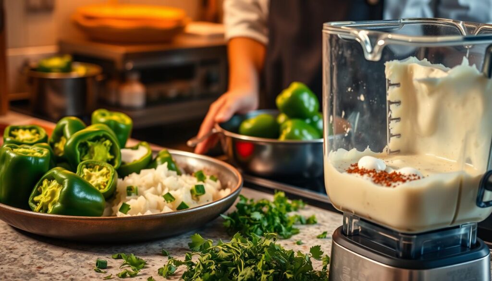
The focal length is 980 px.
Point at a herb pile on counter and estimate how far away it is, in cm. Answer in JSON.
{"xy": [267, 217], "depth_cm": 130.8}
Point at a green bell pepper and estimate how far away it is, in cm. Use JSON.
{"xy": [66, 195], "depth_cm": 121.0}
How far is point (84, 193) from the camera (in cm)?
122.1
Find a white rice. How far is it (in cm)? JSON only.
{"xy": [159, 188], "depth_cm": 129.4}
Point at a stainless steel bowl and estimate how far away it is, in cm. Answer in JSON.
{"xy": [268, 151], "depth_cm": 152.0}
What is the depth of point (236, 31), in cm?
207.1
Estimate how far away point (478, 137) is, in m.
1.044
